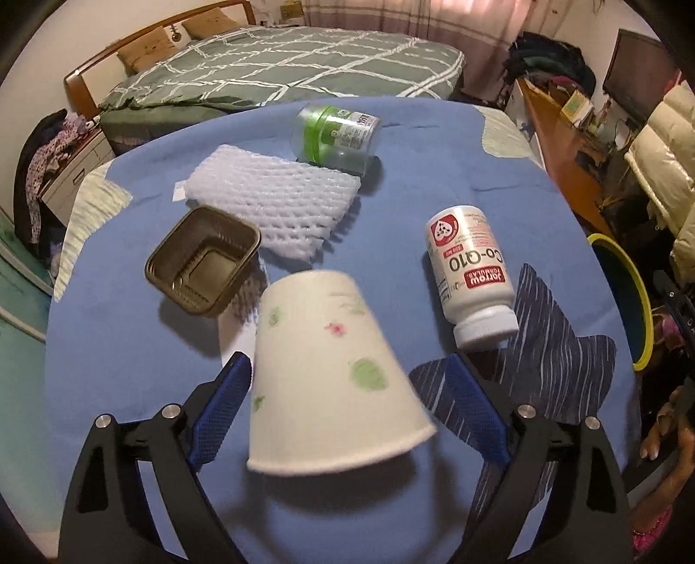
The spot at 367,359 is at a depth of 9.8 cm.
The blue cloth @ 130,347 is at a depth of 15.0 cm.
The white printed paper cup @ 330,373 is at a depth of 9.1 cm.
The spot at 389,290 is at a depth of 17.6 cm.
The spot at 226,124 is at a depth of 23.6 cm.
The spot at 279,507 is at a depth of 11.3 cm.
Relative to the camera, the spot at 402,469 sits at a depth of 12.6 cm.
